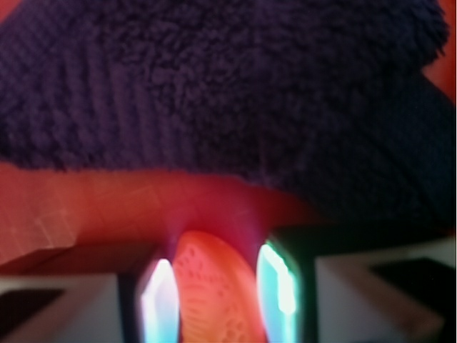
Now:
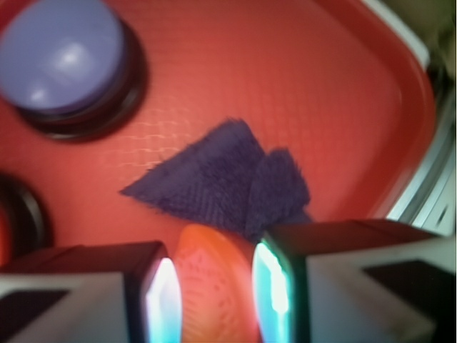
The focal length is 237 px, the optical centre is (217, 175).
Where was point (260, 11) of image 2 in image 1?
out of view
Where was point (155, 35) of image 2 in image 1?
out of view
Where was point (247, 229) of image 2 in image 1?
[279, 147]
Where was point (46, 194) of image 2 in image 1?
out of view
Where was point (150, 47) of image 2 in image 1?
out of view
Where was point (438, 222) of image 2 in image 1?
out of view
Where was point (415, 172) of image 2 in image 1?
out of view
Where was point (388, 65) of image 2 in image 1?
out of view
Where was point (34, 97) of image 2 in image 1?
out of view
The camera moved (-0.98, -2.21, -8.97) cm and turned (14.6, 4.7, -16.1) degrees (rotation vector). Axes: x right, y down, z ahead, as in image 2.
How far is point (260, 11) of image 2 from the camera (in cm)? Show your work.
Match in image 1: out of view, so can't triangulate
Estimated depth: about 16.0 cm
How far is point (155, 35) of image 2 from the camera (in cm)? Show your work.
Match in image 1: out of view, so can't triangulate
Estimated depth: about 15.0 cm
